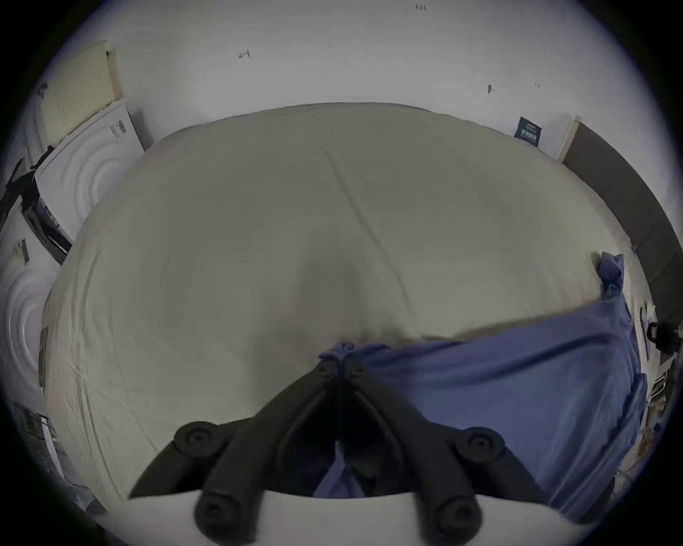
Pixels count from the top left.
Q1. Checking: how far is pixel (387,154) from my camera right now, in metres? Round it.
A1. 0.27 metres

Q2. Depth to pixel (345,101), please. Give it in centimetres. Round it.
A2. 58 centimetres

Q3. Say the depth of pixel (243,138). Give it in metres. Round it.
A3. 0.35 metres

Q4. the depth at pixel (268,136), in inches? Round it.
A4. 13 inches

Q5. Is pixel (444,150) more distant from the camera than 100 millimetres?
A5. Yes

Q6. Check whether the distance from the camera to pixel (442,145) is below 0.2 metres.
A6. No

